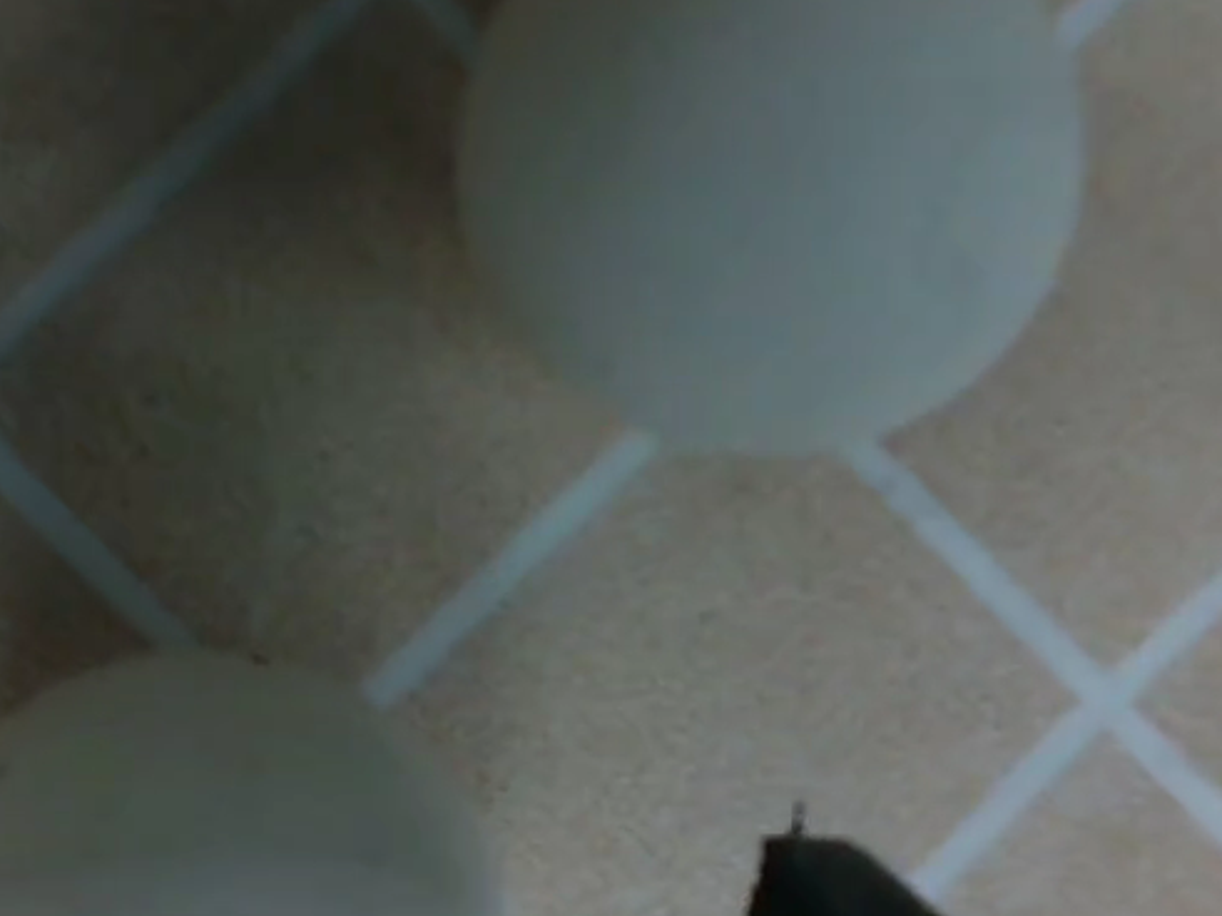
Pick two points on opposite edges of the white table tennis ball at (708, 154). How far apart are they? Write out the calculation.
True size ≈ 3.9 cm
Edges: (464, 136), (1079, 183)
Size in the image = √((1079 − 464)² + (183 − 136)²) = 617 px
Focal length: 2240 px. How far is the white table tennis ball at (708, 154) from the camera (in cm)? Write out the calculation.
Depth = focal length × true size / size in the image = 2240 × 3.9 / 617 = 14.2 cm
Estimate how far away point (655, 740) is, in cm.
16.9
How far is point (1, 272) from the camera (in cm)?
16.4
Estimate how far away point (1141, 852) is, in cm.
17.3
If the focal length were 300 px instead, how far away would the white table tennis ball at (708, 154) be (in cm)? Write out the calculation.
Depth = focal length × true size / size in the image = 300 × 3.9 / 617 = 1.9 cm
